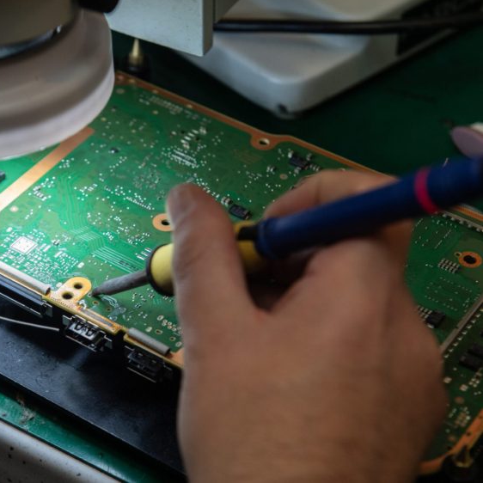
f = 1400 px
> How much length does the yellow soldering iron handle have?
Roughly 40 millimetres.
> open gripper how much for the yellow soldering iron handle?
Roughly 18 millimetres.
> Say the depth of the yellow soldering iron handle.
Roughly 497 millimetres.
